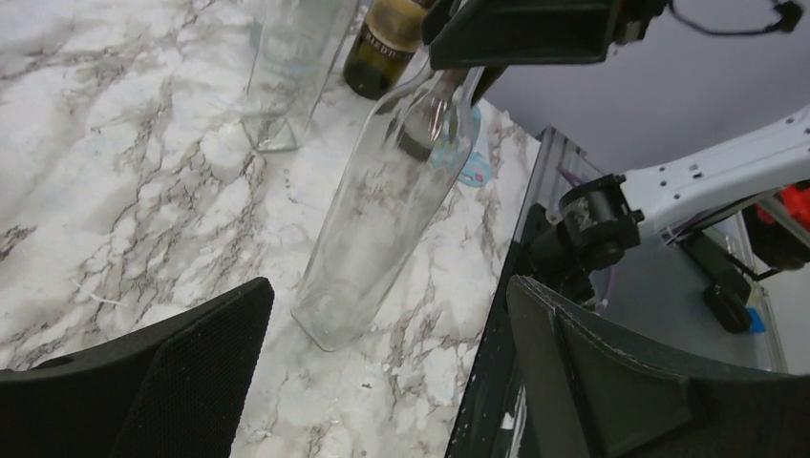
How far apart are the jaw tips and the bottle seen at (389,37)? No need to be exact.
0.41m.

